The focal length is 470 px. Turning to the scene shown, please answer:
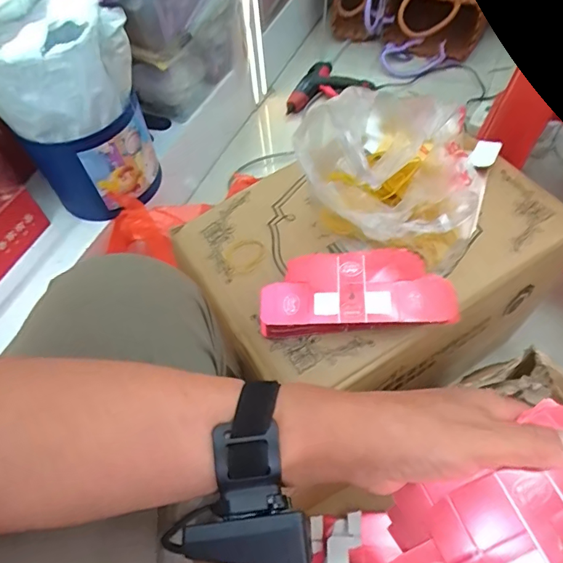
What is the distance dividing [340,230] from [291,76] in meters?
0.940

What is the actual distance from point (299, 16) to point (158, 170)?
719 millimetres

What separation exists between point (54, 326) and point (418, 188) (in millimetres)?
381

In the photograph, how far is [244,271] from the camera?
0.538 meters

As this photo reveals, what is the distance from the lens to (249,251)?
54.7 cm

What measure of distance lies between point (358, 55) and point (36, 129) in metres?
1.001

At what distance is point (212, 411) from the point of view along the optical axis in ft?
0.851

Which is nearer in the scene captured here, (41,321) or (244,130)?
(41,321)

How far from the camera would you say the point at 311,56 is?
1.354 m

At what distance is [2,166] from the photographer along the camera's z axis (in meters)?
0.685

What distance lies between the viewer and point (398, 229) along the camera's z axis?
46.1 centimetres

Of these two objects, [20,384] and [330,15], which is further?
[330,15]

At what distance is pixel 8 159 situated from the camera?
0.691 metres

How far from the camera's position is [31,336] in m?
0.363

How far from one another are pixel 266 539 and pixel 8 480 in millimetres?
137

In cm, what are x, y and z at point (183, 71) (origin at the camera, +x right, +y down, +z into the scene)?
(-19.4, -41.6, 92.6)

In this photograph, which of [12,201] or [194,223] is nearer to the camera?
[194,223]

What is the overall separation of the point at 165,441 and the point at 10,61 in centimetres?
56.8

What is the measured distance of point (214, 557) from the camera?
0.851 ft

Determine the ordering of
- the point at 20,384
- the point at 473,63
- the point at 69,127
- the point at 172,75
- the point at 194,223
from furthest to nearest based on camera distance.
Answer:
the point at 473,63, the point at 172,75, the point at 69,127, the point at 194,223, the point at 20,384

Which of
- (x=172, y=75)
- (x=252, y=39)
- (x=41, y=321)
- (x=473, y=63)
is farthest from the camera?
(x=473, y=63)

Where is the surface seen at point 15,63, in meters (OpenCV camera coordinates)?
(-0.342, -0.281, 0.601)

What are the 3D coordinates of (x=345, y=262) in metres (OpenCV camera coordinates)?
(0.067, -0.020, 0.491)
